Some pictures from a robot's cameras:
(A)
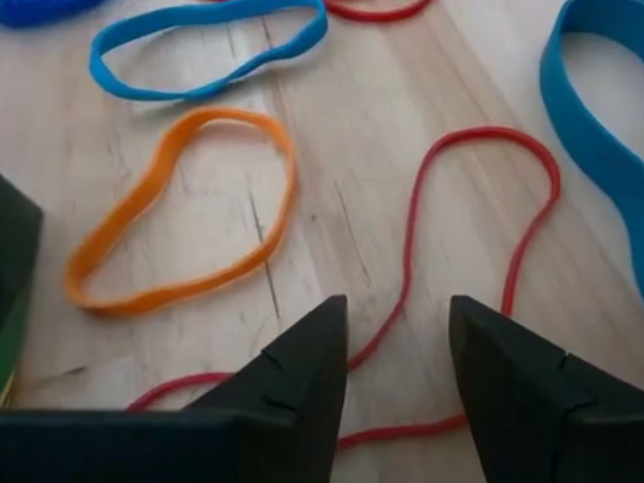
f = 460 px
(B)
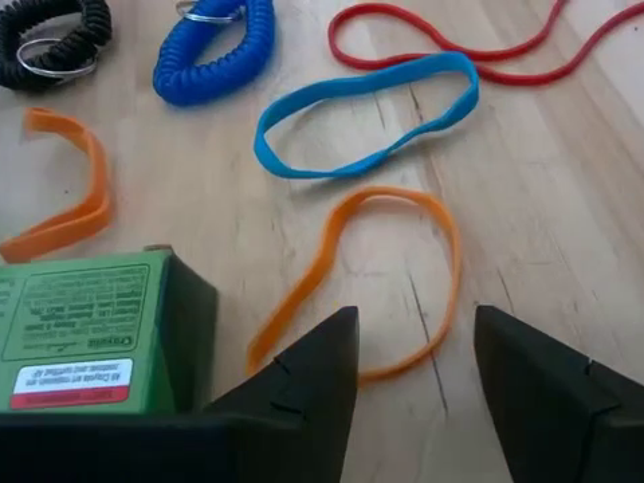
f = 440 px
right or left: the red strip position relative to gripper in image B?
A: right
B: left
B
